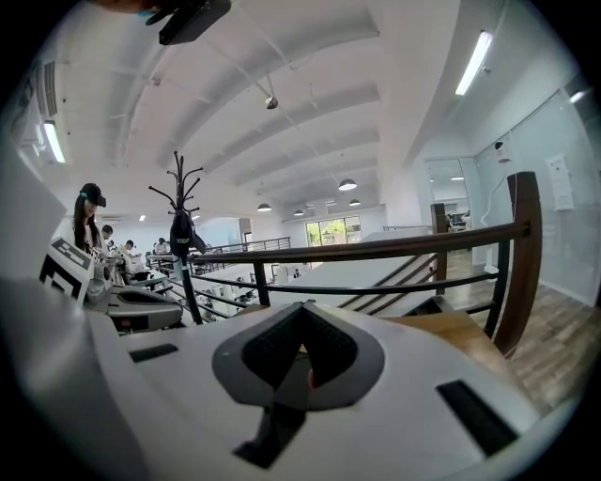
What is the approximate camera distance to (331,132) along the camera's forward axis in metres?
3.50

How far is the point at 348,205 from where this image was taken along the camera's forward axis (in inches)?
236.18

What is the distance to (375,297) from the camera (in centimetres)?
201.2

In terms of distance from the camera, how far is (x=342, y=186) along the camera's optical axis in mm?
3979

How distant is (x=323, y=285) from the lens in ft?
7.47

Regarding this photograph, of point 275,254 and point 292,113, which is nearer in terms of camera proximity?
point 275,254

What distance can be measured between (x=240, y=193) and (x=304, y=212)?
3.00m

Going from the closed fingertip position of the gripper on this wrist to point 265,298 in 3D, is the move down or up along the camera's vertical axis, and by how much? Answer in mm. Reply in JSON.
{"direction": "down", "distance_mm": 382}

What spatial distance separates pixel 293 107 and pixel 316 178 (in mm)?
3322

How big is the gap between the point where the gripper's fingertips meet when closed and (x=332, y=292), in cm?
66.0

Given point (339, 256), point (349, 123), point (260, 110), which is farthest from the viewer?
point (349, 123)

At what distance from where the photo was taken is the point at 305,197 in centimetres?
663.9

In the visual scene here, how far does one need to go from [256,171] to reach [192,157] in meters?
2.38

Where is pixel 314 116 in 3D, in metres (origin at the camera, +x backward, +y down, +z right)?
(-2.798, -2.861, 0.287)

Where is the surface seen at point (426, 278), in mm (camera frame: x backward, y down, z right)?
(-1643, 634, 1833)

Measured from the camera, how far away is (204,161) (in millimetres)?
3930

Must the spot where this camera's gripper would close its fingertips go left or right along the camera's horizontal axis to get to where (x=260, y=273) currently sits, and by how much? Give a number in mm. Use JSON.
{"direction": "left", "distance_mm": 274}

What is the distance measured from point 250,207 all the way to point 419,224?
5.99 m

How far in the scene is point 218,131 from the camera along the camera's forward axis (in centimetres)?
282.1

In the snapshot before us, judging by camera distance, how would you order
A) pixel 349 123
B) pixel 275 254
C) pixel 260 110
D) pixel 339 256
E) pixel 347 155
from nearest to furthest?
pixel 339 256 → pixel 275 254 → pixel 260 110 → pixel 349 123 → pixel 347 155

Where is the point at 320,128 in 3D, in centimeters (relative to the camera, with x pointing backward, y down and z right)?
(-329.8, -291.3, 50.3)

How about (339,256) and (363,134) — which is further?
(363,134)

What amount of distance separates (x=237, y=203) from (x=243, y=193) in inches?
22.12

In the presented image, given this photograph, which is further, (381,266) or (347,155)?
(347,155)

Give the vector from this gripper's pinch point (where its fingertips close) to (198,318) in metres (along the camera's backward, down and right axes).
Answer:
(-0.701, 0.554, -0.745)

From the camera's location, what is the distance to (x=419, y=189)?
7.934 feet

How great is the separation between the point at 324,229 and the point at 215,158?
16.851 ft
